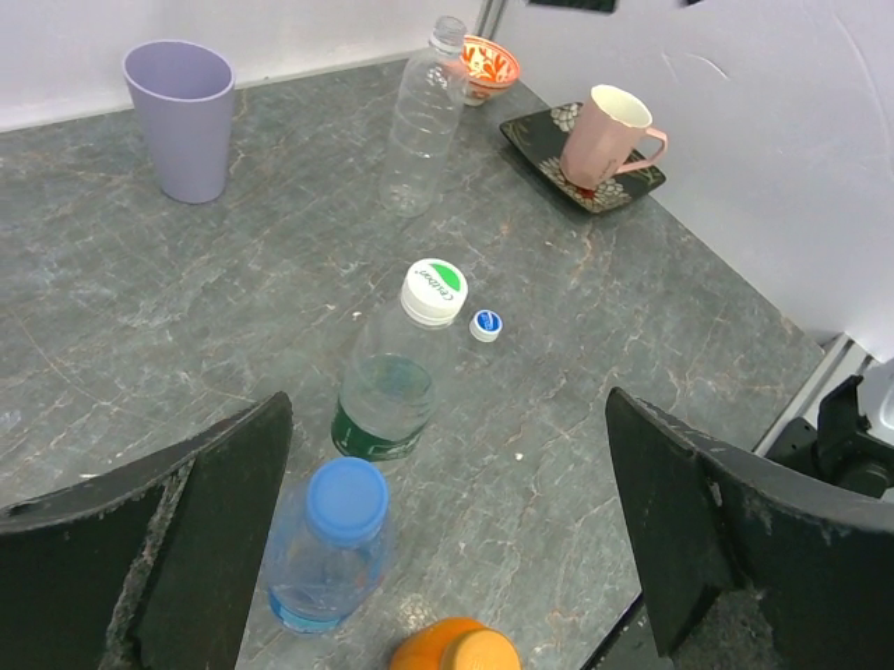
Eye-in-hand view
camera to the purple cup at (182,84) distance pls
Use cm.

Roughly 50.5 cm

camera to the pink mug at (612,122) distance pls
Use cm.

Roughly 64.2 cm

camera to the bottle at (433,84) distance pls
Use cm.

Roughly 49.7 cm

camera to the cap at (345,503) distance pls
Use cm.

Roughly 20.9 cm

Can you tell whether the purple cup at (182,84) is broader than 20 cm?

No

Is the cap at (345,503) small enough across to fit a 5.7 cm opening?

Yes

